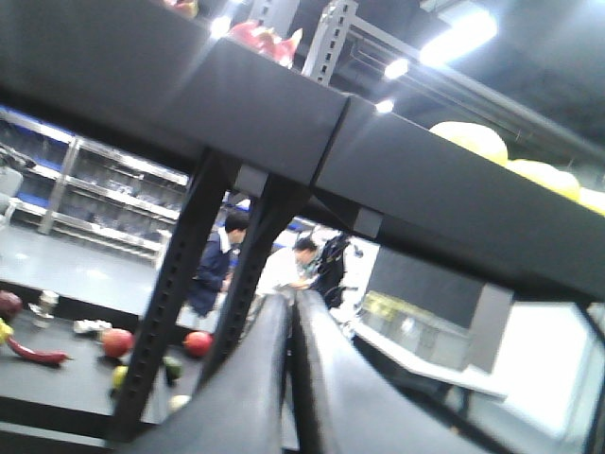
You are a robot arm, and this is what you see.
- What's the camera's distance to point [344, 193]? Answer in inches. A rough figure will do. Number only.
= 17
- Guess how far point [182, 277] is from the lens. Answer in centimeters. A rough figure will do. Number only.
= 83
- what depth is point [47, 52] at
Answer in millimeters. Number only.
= 322
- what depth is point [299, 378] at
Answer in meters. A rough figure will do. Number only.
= 0.09
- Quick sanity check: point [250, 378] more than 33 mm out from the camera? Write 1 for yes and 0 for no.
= 1
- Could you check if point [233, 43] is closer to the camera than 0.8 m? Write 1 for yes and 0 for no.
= 1
